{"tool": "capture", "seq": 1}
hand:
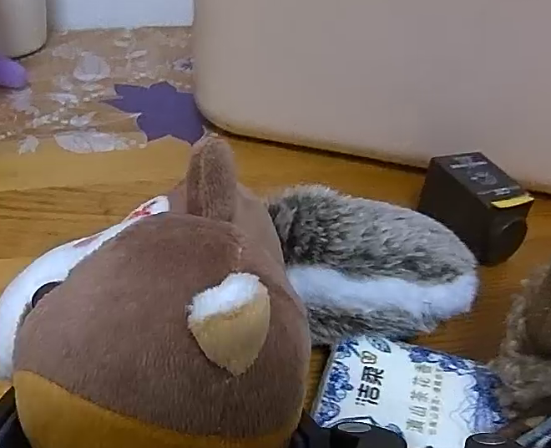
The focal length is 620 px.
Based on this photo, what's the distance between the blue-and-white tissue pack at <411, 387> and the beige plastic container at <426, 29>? approx. 16.3 centimetres
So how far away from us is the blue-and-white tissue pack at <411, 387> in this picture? approx. 17.6 centimetres
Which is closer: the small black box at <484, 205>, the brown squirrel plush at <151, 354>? the brown squirrel plush
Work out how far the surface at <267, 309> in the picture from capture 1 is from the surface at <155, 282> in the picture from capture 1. approx. 1.8 centimetres
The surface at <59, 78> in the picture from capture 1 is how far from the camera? approx. 36.3 centimetres
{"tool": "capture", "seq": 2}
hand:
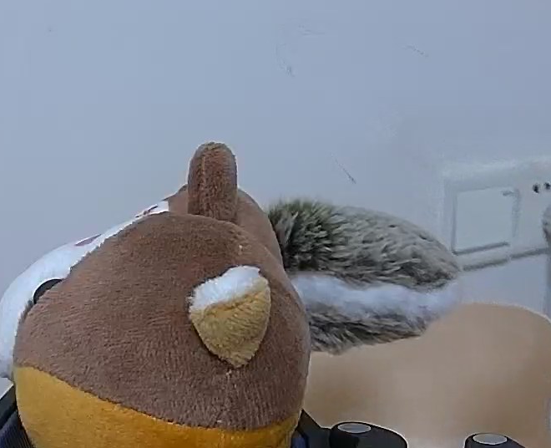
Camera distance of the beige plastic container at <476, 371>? approx. 40.9 centimetres
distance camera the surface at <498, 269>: approx. 55.7 centimetres
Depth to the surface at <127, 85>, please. approx. 38.3 centimetres
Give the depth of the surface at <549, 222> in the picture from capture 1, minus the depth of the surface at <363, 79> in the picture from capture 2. -14.4 centimetres
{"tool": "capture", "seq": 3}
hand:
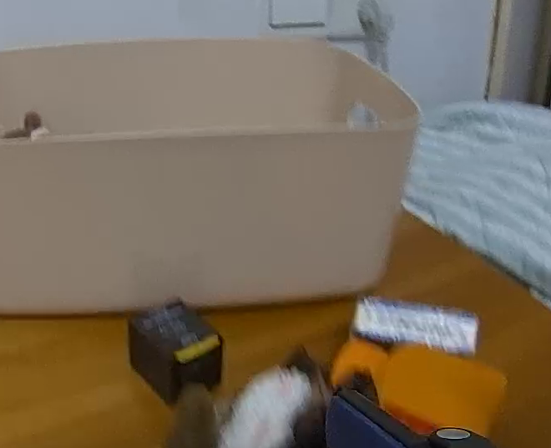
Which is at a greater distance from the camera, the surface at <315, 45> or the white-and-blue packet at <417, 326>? the surface at <315, 45>
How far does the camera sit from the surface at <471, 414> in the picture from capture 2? approx. 41.7 centimetres
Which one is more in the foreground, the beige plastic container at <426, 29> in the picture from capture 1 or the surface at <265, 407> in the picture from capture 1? the surface at <265, 407> in the picture from capture 1
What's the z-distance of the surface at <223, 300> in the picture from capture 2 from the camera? approx. 9.0 centimetres
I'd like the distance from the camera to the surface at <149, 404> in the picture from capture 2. approx. 8.7 centimetres
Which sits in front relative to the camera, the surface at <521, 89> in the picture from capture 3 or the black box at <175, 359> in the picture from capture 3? the black box at <175, 359> in the picture from capture 3
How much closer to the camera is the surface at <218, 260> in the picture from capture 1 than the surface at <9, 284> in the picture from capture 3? 22.4 centimetres
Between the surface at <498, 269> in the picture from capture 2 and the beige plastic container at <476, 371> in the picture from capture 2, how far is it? approx. 17.4 centimetres
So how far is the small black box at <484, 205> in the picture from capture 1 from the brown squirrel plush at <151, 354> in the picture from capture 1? approx. 18.9 centimetres
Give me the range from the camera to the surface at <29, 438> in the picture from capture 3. approx. 26.7 centimetres
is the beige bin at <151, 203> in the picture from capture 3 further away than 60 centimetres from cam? no
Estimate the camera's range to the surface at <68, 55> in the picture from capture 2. approx. 36.3 centimetres
